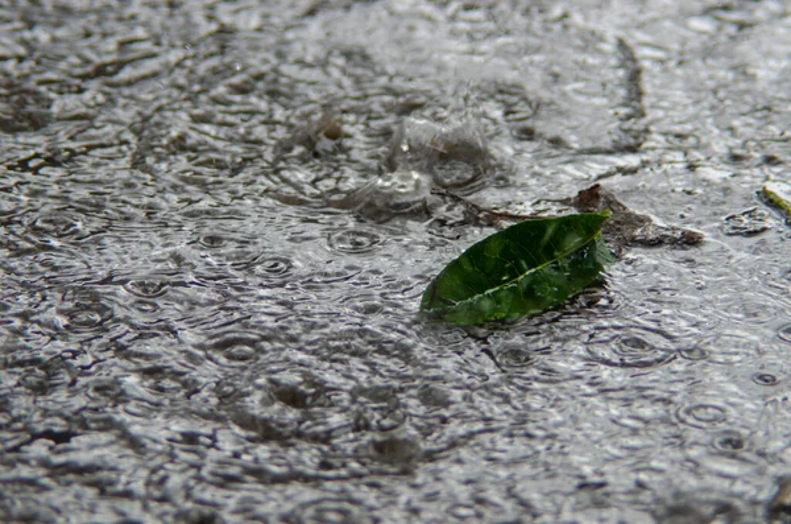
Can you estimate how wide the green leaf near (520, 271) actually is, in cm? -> Around 3.2 centimeters, I'd say.
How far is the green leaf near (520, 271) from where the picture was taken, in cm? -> 50.4 centimeters from the camera.
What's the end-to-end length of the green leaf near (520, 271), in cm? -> About 7.0 centimeters, I think.
